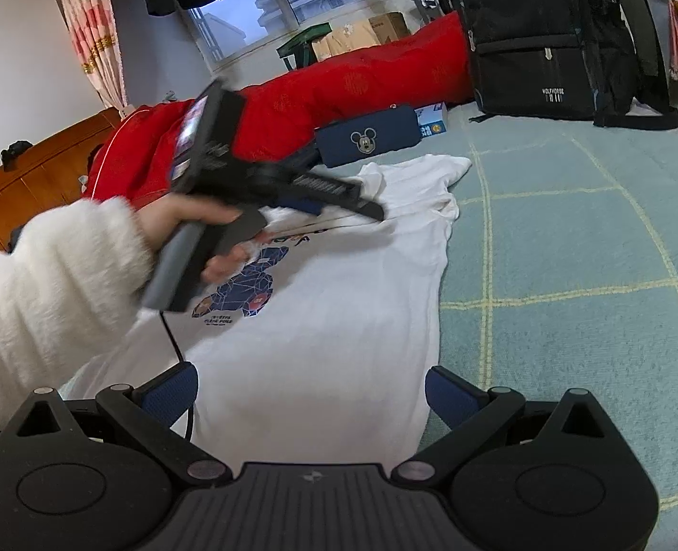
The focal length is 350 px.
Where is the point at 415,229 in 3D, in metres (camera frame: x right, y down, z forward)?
(0.071, -0.042, 0.323)

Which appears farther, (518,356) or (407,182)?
(407,182)

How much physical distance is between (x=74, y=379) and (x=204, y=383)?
0.255m

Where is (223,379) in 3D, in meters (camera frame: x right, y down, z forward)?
(-0.090, 0.082, 0.262)

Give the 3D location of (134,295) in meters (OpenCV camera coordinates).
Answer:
(-0.161, 0.015, 0.249)

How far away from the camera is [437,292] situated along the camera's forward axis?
247 mm

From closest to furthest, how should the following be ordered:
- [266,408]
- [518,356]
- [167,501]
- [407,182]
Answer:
[167,501]
[518,356]
[266,408]
[407,182]

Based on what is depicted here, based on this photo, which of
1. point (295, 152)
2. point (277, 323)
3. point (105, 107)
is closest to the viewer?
point (277, 323)

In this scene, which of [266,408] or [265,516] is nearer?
[265,516]

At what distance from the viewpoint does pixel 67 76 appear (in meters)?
1.233

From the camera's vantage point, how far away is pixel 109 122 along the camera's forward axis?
1452mm

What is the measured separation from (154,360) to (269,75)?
101.24 inches

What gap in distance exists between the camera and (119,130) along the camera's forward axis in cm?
95.6

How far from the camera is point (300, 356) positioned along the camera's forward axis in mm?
254

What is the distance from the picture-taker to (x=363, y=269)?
1.018 feet

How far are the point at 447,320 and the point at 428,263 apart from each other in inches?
2.32

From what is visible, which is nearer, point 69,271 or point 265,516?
point 265,516

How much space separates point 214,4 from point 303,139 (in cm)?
245.1

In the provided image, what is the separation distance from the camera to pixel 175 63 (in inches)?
81.61

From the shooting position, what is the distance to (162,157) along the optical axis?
96.4 cm

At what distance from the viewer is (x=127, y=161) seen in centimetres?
96.1

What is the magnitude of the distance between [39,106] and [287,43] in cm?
143.5

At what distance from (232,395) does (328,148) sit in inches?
20.86
